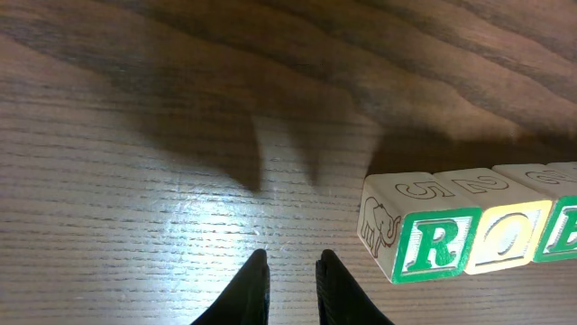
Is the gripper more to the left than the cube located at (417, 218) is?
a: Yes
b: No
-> a
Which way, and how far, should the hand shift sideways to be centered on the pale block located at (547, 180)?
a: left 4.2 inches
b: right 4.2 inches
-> b
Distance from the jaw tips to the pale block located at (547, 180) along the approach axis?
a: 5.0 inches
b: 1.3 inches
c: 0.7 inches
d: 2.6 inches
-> b
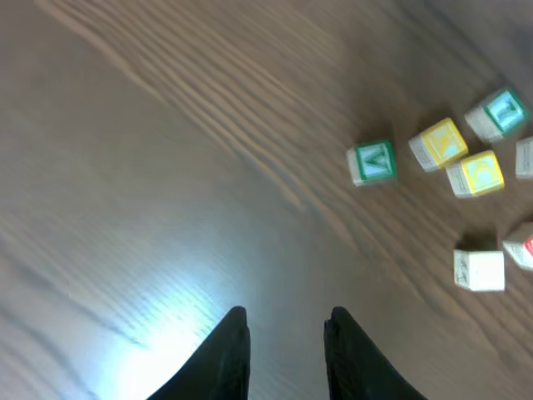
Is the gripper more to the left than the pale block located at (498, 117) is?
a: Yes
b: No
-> a
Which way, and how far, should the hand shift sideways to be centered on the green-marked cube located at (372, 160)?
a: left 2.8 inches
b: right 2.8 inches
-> b
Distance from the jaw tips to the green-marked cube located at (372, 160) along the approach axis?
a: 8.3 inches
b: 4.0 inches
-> a
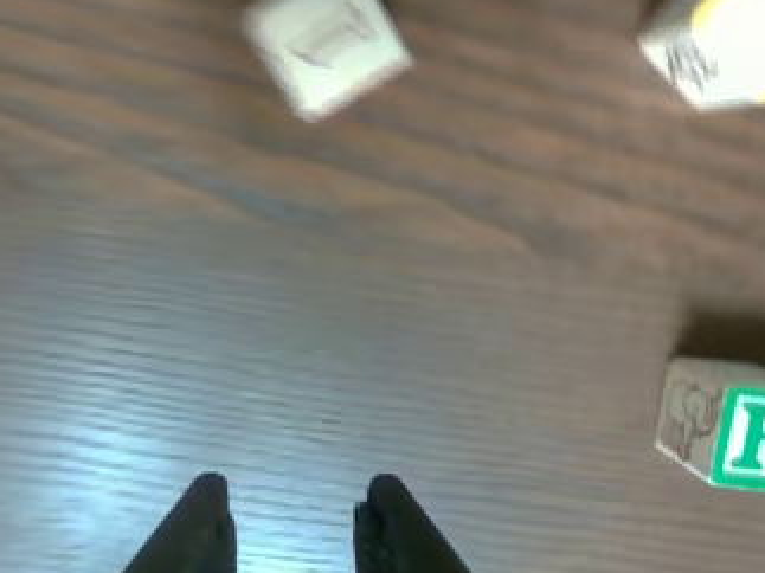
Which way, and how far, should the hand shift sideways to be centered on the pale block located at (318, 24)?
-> right 0.3 inches
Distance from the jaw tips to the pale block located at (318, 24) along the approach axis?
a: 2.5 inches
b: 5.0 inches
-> b
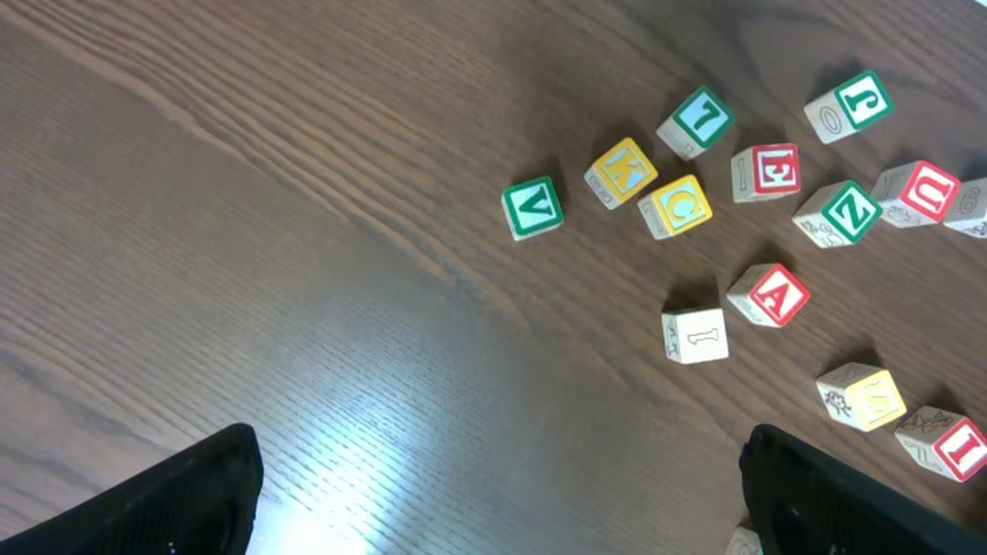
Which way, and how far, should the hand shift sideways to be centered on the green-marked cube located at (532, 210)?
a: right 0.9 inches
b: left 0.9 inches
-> a
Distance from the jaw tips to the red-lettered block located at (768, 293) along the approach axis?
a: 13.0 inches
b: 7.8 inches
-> b
